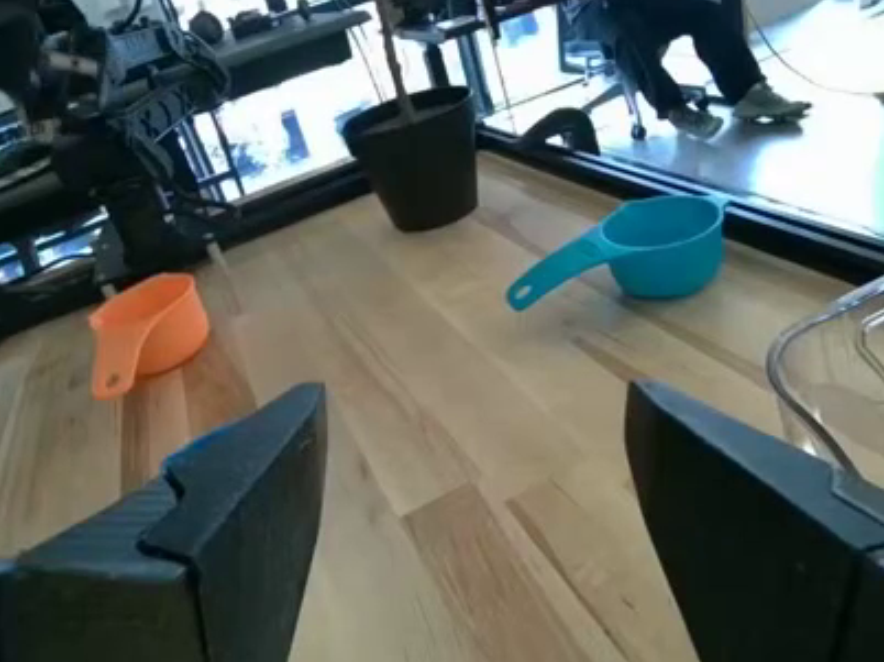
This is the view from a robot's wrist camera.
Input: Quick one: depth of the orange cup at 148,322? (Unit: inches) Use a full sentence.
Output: The distance from the camera to the orange cup at 148,322 is 20.0 inches.
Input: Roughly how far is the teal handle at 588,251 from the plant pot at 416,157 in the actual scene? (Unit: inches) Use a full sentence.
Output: The 3D distance between the teal handle at 588,251 and the plant pot at 416,157 comes to 8.7 inches.
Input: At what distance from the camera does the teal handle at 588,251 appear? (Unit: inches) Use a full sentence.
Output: The teal handle at 588,251 has a depth from the camera of 16.5 inches.
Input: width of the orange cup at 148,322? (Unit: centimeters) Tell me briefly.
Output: The orange cup at 148,322 has a width of 8.2 centimeters.
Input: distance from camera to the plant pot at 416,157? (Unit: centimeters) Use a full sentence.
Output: Along the camera's viewing axis, the plant pot at 416,157 is 59.4 centimeters out.
